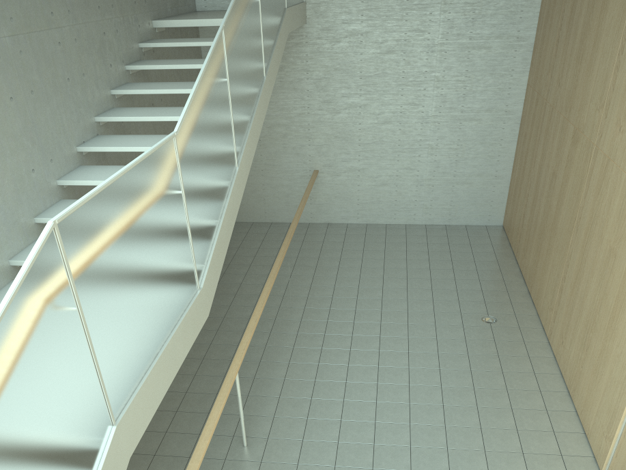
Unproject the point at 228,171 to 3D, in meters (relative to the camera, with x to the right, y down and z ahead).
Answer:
(-0.68, -0.48, 5.01)

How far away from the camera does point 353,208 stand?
10.2 m

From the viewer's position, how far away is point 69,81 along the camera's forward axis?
571cm

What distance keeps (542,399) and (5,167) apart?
5.03 m

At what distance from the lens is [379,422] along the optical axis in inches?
204

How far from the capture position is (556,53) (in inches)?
306

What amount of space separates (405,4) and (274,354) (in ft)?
17.5

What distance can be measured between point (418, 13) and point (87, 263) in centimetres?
759

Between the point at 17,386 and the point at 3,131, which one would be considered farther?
the point at 3,131

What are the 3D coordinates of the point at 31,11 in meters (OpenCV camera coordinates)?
(-2.19, -1.66, 5.22)

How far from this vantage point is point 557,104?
24.3 ft

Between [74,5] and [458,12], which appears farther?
[458,12]

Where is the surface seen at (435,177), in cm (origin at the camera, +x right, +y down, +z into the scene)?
(194, -85, 983)

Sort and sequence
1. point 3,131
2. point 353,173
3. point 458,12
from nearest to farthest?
point 3,131
point 458,12
point 353,173

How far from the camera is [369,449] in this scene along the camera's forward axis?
4827 millimetres

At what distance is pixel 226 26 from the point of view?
200 inches

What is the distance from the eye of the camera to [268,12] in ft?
22.0

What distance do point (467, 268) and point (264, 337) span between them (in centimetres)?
328

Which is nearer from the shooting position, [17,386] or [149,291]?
[17,386]

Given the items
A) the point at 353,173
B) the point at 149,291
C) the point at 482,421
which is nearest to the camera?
the point at 149,291

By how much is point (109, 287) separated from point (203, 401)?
3107mm

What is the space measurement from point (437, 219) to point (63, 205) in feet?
21.0

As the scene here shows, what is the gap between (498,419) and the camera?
17.0 feet
